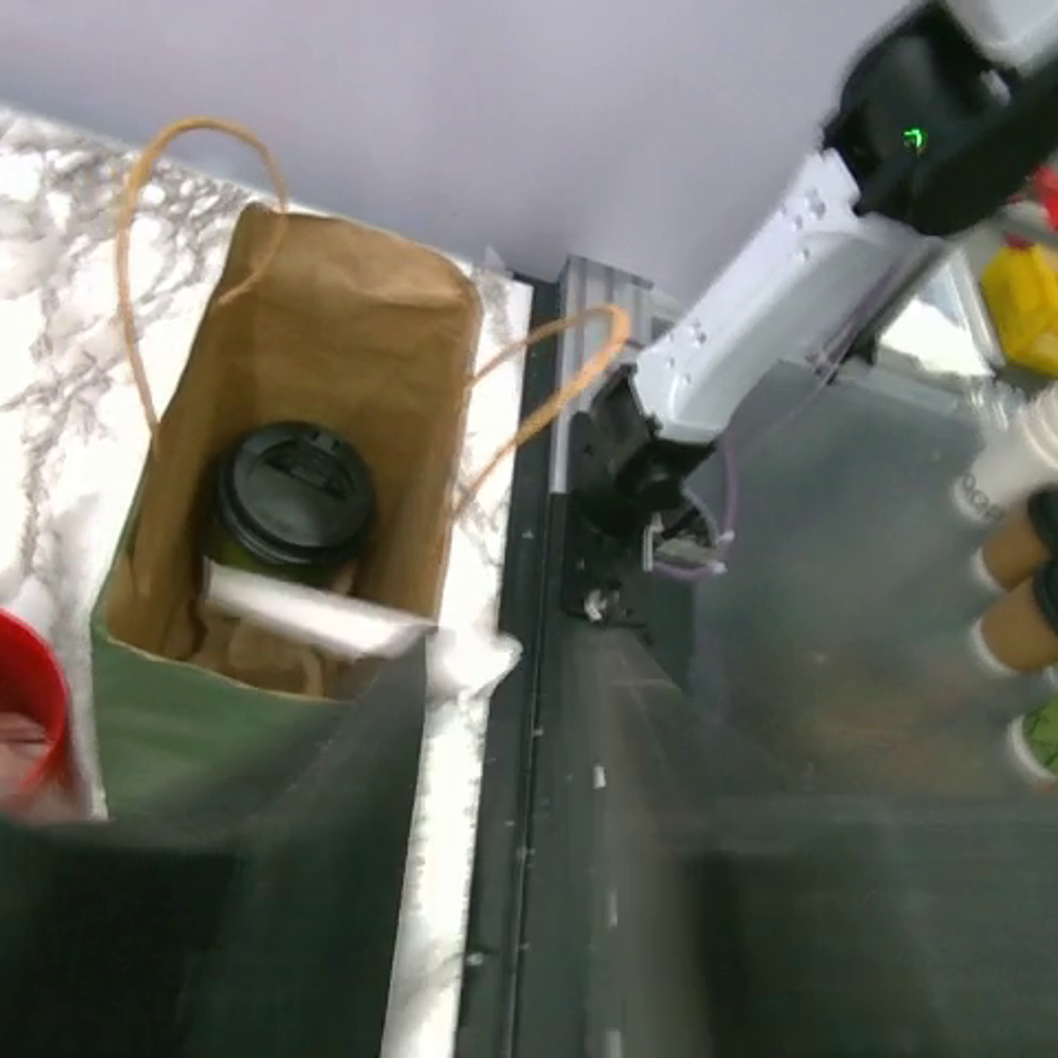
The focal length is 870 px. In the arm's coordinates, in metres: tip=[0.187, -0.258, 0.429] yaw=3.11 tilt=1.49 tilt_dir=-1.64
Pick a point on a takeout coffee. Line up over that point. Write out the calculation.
Takeout coffee: pixel (287, 490)
Where the gripper would land: (274, 978)
Gap right in the picture ≈ -0.044 m
Gap up in the picture ≈ 0.217 m
Picture right, in the arm's axes = (cos(yaw), sin(yaw)) = (cos(3.11), sin(3.11)) = (-1.000, 0.032)
Picture up, in the arm's axes = (-sin(yaw), cos(yaw)) = (-0.032, -1.000)
Move = gap right * picture right + gap up * picture up = -0.044 * (-1.000, 0.032) + 0.217 * (-0.032, -1.000) = (0.037, -0.218) m
New position = tip + move = (0.187, -0.258) + (0.037, -0.218) = (0.224, -0.476) m
Length of the move = sqrt(0.037^2 + (-0.218)^2) = 0.221 m
Lined up already (within 0.02 m)? 0.221 >= 0.02, so no
